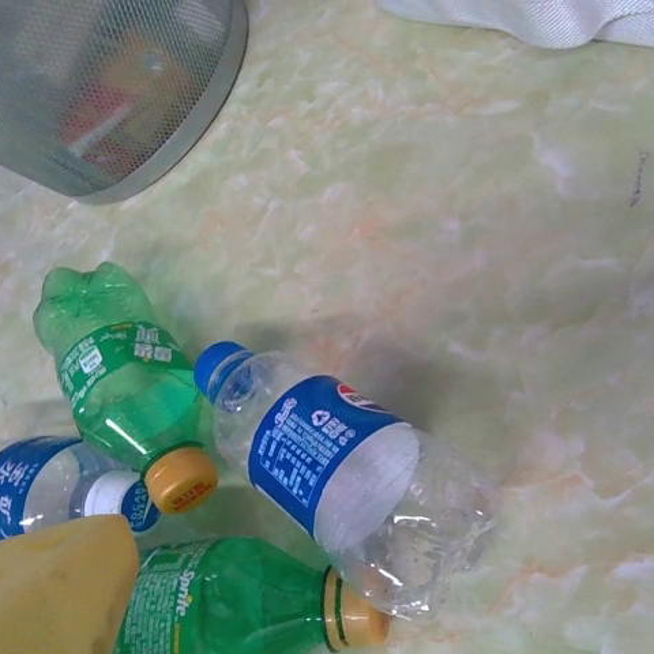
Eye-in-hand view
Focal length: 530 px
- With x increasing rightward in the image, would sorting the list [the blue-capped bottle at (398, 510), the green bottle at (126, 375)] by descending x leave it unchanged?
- yes
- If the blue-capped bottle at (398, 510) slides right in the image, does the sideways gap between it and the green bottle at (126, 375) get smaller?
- no
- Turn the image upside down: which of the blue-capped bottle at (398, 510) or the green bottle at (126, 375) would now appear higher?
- the blue-capped bottle
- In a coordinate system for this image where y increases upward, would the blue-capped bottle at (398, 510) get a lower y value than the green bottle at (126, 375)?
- yes
